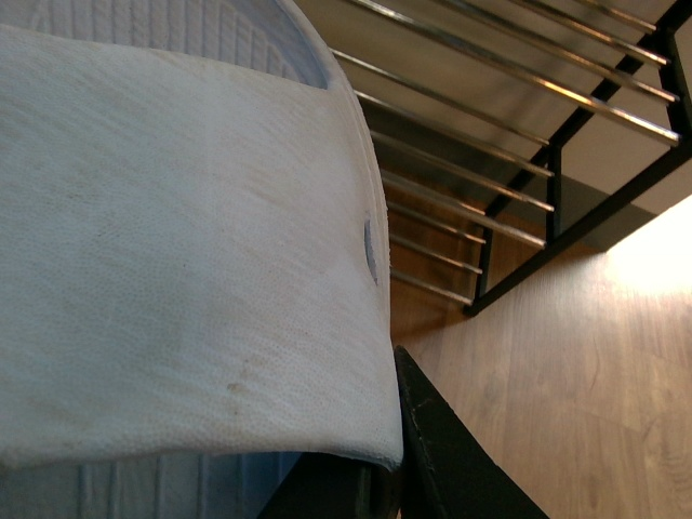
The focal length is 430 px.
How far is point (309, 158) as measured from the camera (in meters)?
0.079

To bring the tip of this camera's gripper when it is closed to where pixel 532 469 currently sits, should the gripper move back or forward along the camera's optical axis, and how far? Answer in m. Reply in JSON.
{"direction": "forward", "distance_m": 0.470}

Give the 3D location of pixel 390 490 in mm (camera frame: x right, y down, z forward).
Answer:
(7, 34, 65)

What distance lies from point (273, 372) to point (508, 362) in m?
0.635

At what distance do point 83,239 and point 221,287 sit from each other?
0.80 inches

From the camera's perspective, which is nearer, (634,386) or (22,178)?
(22,178)

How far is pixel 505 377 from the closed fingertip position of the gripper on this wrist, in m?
0.580

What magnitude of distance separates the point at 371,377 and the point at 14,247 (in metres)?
0.055

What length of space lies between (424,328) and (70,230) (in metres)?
0.594

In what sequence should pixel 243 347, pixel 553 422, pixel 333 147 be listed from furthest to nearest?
pixel 553 422
pixel 333 147
pixel 243 347

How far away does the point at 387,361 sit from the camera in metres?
0.077

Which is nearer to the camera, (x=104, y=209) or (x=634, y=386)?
(x=104, y=209)

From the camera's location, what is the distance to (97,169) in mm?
64

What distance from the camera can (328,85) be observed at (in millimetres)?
98

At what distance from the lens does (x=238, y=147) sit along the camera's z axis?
70 millimetres

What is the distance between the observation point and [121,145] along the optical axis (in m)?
0.066

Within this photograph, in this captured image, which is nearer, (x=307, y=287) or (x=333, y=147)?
(x=307, y=287)

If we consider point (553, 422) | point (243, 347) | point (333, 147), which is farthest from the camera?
point (553, 422)

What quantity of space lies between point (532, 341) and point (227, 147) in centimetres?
67.1

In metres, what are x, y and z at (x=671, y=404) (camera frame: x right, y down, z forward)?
(0.500, 0.216, 0.655)

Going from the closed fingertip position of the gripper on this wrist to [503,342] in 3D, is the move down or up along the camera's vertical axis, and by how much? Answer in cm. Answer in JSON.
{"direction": "down", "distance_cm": 9.3}

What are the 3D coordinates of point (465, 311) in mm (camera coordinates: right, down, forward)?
(180, 72, 653)

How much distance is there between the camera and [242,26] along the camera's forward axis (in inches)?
4.41

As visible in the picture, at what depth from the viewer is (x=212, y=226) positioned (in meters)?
0.064

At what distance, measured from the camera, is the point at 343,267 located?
7.4cm

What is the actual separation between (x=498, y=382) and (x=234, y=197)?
0.622 metres

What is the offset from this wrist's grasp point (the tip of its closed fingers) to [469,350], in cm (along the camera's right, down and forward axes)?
(17.1, 10.3, 52.4)
